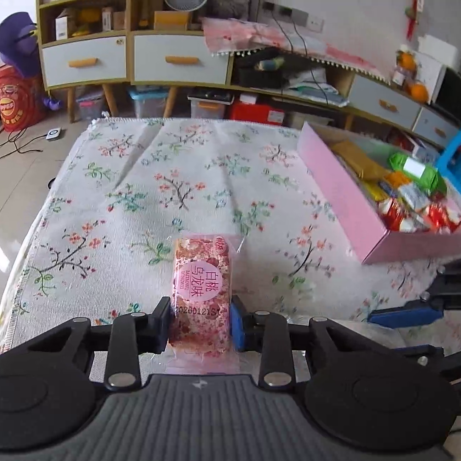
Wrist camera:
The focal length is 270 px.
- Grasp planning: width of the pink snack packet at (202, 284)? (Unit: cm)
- My estimate is 3.0 cm.
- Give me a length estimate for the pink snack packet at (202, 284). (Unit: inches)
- Somewhere around 2.6 in.
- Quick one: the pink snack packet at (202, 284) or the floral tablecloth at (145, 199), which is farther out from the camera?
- The floral tablecloth, it's more distant.
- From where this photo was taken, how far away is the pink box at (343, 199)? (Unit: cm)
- Its depth is about 23.9 cm.
